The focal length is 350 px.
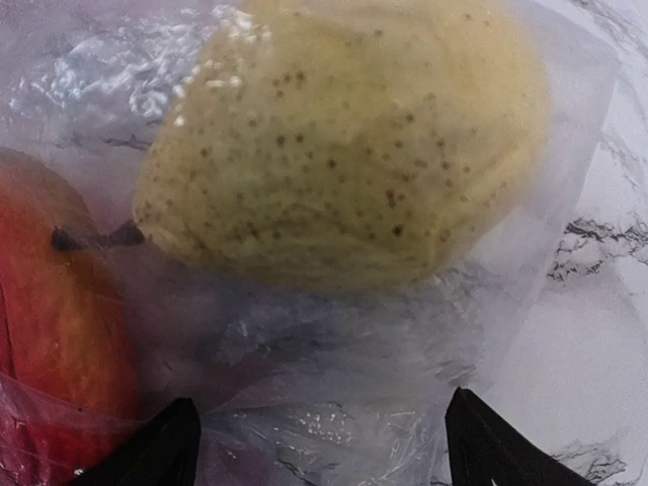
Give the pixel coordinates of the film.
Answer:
(354, 355)

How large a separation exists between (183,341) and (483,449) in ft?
0.291

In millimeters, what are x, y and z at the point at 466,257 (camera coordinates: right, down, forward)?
(49, 6, 107)

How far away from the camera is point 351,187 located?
102 millimetres

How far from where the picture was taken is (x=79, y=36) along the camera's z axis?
104mm

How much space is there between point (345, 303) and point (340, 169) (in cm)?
4.0

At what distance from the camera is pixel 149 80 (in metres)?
0.104

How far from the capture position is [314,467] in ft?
0.314

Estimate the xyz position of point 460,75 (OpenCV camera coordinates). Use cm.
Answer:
(5.4, -6.2, 11.3)

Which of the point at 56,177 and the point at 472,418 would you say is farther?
the point at 56,177

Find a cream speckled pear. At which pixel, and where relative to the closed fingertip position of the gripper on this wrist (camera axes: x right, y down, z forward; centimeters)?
(344, 143), offset (0.6, -8.0, 0.8)

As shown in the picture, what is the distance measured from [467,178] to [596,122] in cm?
9.0

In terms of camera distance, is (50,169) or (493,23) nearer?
(50,169)

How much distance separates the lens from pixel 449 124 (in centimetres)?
10.9

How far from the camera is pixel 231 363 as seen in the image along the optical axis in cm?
9.7

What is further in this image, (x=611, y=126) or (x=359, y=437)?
(x=611, y=126)

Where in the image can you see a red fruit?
(51,303)

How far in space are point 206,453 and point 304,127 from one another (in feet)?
0.350

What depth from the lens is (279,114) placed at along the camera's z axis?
101 millimetres

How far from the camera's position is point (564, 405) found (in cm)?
10.6
